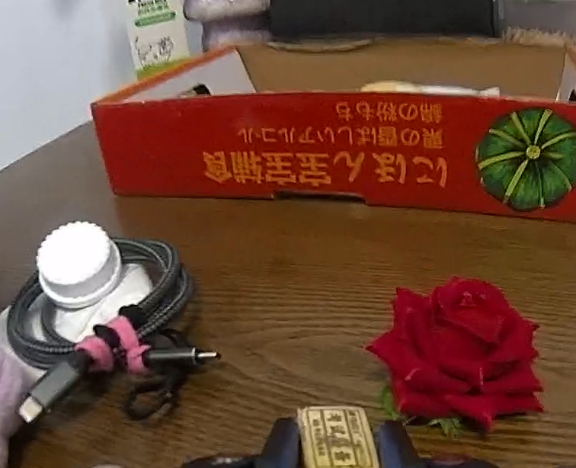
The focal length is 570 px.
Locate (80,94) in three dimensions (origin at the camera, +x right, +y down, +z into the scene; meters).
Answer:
(-0.377, -0.257, 0.960)

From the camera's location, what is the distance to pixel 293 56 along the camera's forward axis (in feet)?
1.788

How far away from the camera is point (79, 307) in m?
0.252

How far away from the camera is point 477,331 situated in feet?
0.549

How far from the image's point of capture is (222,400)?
0.204m

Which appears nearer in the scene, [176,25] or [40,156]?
[40,156]

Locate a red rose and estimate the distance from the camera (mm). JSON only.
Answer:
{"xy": [459, 345], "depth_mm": 170}

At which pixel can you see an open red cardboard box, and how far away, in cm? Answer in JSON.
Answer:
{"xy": [353, 155], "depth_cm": 32.3}

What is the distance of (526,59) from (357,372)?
1.239ft

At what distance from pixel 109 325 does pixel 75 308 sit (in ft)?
0.164

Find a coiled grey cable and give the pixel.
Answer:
[167,299]

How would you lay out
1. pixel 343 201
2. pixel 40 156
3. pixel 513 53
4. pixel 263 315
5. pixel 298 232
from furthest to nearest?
pixel 40 156
pixel 513 53
pixel 343 201
pixel 298 232
pixel 263 315

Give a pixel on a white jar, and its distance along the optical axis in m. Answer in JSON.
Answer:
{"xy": [78, 265], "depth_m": 0.248}

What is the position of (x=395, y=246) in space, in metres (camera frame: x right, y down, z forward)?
(0.056, 0.006, 0.291)

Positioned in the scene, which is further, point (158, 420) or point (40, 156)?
point (40, 156)

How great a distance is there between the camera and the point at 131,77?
2.959ft

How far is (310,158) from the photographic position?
335 millimetres

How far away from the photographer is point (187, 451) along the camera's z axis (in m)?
0.183

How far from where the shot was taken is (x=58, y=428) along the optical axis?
0.650 ft

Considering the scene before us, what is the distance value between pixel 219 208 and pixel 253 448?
0.669 feet

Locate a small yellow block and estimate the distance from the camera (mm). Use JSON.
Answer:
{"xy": [339, 453], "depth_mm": 148}

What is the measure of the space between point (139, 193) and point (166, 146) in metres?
0.050
